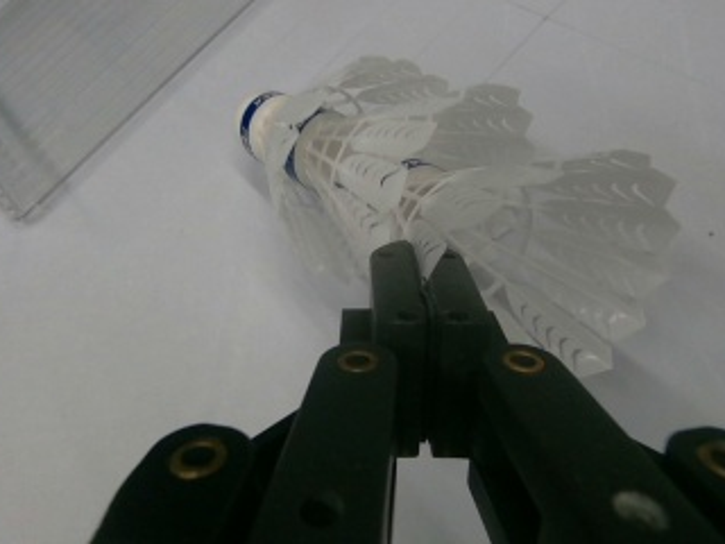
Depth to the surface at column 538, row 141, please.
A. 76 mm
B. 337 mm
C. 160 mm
C
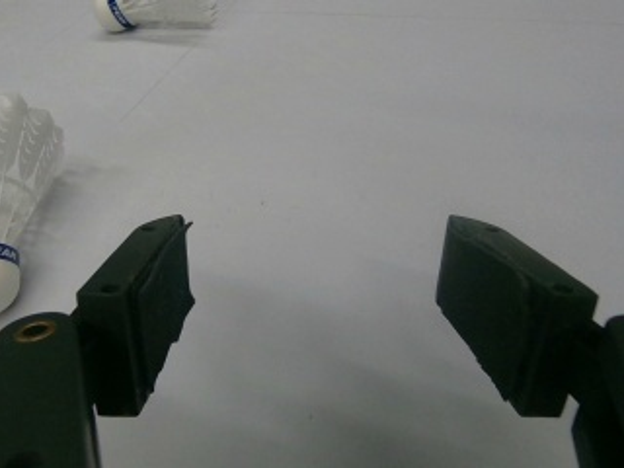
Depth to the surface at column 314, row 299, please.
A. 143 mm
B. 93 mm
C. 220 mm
A
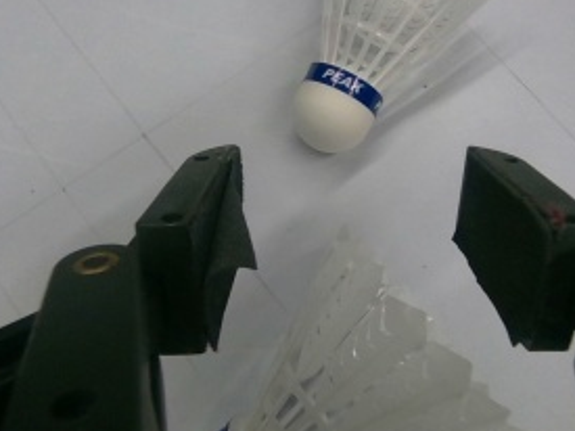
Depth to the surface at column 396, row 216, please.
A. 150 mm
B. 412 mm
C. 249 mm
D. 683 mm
A
